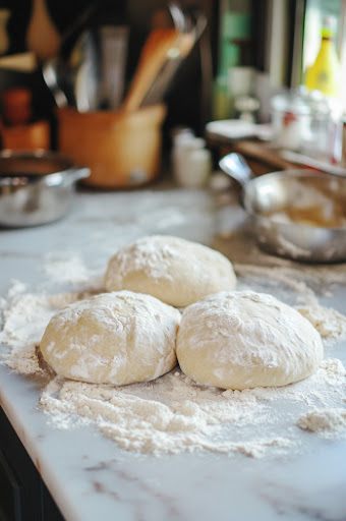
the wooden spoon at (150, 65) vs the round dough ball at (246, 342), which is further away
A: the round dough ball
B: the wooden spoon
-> B: the wooden spoon
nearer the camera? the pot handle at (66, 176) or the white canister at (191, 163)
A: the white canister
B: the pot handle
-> B: the pot handle
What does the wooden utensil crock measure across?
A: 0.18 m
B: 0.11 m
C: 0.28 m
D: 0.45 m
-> A: 0.18 m
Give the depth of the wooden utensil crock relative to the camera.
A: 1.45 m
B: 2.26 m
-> A: 1.45 m
